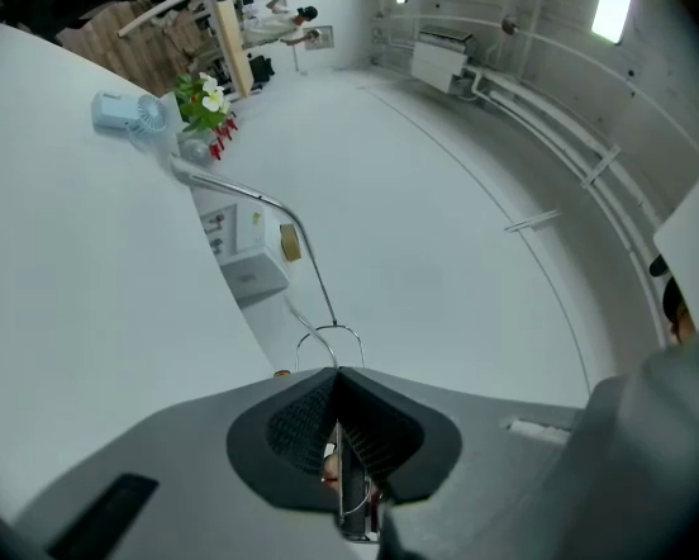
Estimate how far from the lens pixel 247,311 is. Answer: Roughly 78.6 cm from the viewpoint.
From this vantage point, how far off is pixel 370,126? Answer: Looks like 148.2 cm.
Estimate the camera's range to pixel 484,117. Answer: Roughly 176.2 cm from the viewpoint.
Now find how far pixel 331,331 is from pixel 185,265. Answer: Just about 56.9 cm.
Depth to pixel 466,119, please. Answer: Depth: 167.6 cm.
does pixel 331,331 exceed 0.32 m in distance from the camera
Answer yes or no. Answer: Yes.
